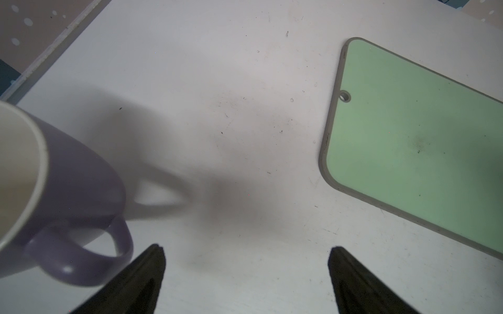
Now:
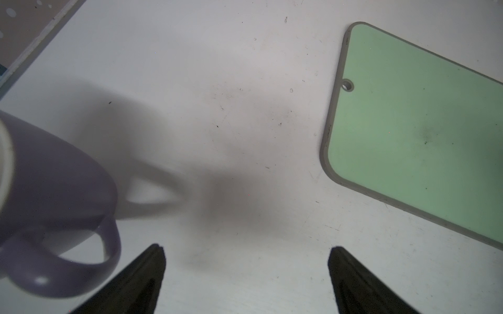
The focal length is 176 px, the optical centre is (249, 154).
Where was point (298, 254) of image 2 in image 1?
[297, 257]
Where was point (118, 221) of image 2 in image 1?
[127, 221]
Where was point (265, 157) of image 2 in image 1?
[267, 163]
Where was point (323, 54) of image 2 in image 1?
[322, 67]
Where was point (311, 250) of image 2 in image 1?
[310, 253]
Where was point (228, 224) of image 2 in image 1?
[231, 226]
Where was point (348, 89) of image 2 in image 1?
[345, 99]
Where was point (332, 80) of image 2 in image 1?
[330, 91]
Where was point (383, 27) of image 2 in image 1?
[379, 42]
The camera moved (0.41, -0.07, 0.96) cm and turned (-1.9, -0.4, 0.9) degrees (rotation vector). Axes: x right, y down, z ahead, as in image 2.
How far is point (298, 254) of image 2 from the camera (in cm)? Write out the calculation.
Same point in image 1: (297, 257)
Lens distortion: small, but non-square pixels can throw off triangulation
Estimated depth: about 17.2 cm
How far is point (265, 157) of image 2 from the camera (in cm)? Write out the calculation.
Same point in image 1: (267, 163)
Lens distortion: small
With the camera's turn undone = (267, 163) rotated by (1.9, 0.4, -0.9) degrees = (268, 157)
Shift in x = 268 - 265 = 3 px, too small to triangulate
Estimated depth: about 19.4 cm
